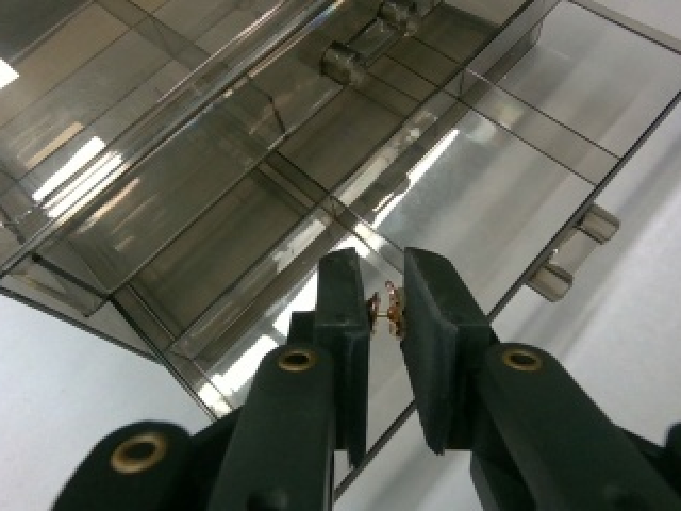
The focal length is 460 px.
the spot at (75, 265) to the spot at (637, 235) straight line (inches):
8
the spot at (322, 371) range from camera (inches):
3
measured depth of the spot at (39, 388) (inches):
8
